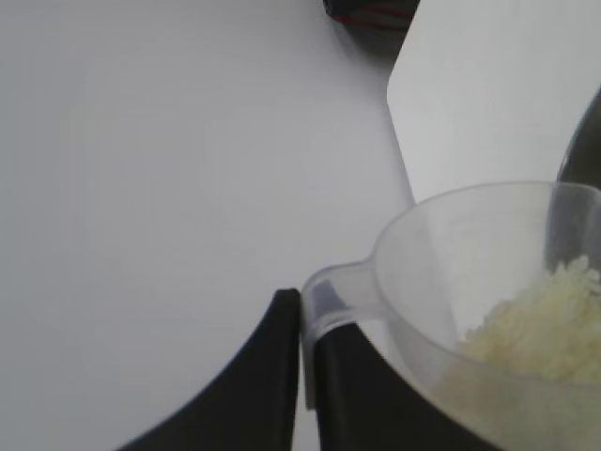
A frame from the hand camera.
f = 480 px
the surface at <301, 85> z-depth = 32.1 inches.
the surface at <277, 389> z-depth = 3.0 inches.
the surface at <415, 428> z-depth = 2.6 inches.
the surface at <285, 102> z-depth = 31.0 inches.
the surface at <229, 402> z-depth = 2.9 inches.
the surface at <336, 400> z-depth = 2.9 inches.
